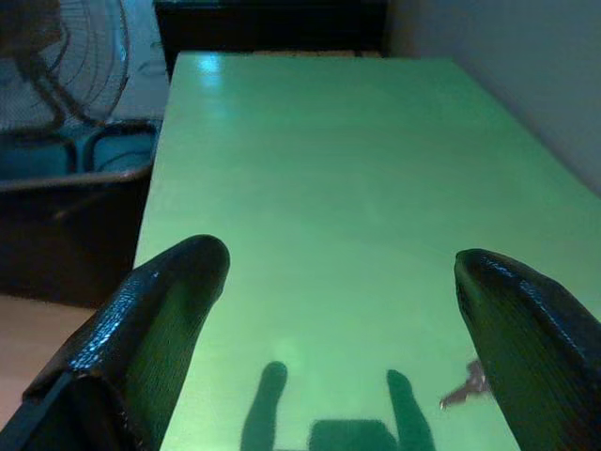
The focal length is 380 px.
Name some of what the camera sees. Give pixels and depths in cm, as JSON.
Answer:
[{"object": "keys", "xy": [467, 382], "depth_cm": 23.6}]

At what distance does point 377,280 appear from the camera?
289 mm

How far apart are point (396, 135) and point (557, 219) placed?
184 millimetres

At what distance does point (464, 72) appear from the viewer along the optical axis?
590 mm

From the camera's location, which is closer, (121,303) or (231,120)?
(121,303)

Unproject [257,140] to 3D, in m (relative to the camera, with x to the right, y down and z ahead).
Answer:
(-0.051, -0.091, 0.416)

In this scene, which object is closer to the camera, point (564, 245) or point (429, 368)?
point (429, 368)

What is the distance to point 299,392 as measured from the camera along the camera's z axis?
227mm

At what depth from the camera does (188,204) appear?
0.337 meters

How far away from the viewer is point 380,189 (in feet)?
1.213

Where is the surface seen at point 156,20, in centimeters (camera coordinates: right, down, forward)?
(-31.7, -43.6, 81.4)

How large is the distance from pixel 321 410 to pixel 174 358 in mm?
171

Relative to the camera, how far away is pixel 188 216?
326mm

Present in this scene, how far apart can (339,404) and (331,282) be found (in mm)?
88

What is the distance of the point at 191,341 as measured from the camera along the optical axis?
0.084 m

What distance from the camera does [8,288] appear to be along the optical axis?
0.855 meters

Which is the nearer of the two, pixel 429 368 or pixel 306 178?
pixel 429 368

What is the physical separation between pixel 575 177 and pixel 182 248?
0.451 metres
